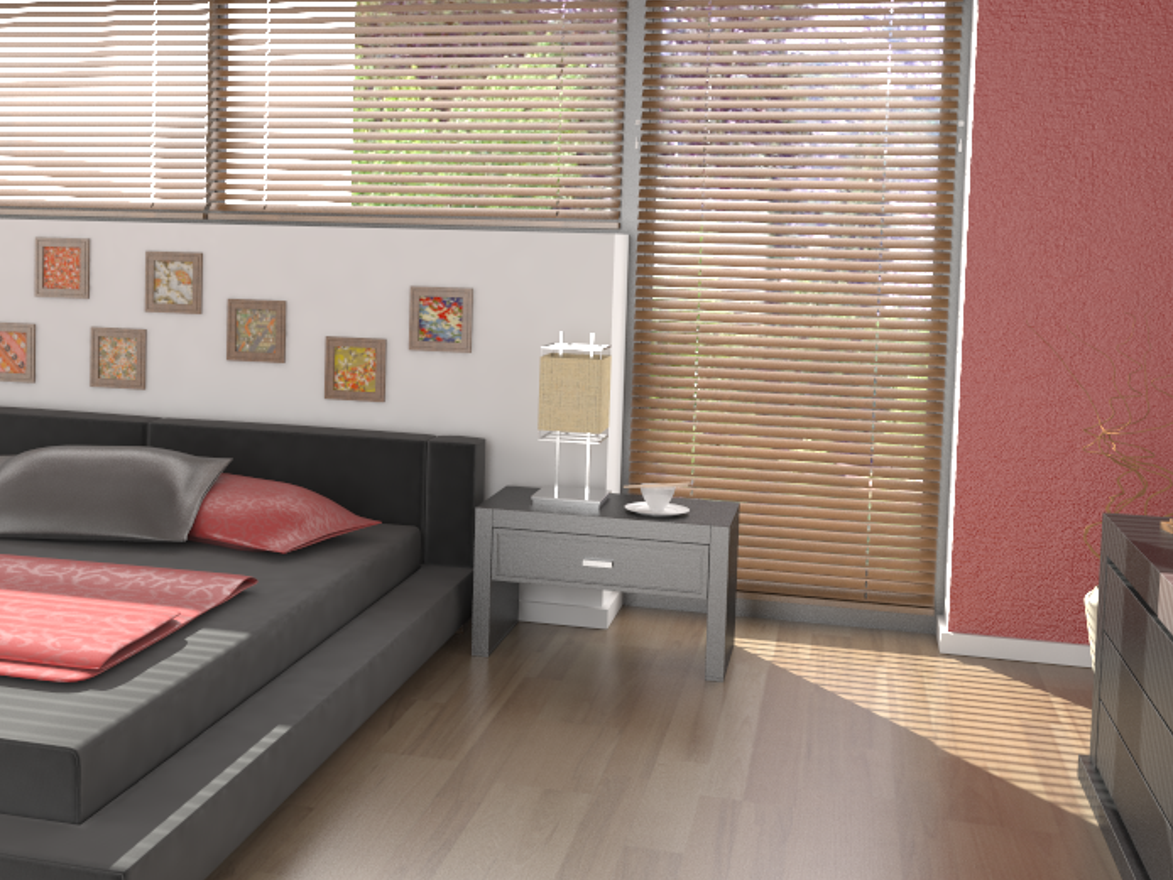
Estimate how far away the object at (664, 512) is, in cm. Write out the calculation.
Opposite edges: (624, 508), (690, 511)
Real size ≈ 18.3 cm
Size in the image = sqrt((690 - 624)^2 + (511 - 508)^2) = 66 px
Focal length ≈ 1500 px
Distance from the camera = focal length * real size / size in the image = 1500 * 18.3 / 66 = 415.9 cm
